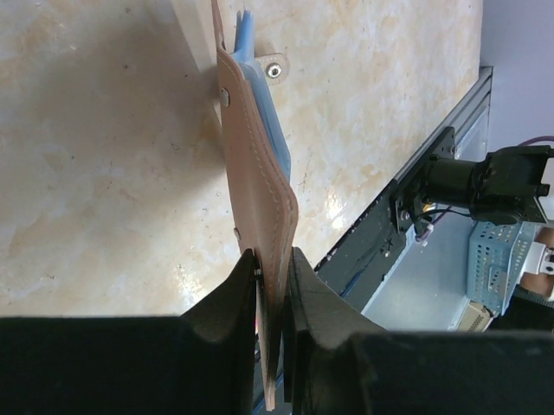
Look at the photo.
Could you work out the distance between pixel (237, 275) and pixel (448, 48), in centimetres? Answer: ~52 centimetres.
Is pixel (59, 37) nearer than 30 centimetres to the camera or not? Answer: Yep.
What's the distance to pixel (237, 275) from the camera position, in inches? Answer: ~4 inches.
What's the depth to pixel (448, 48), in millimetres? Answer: ~503 millimetres.
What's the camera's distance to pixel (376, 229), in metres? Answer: ~0.45 metres.
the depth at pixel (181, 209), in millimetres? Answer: ~228 millimetres.
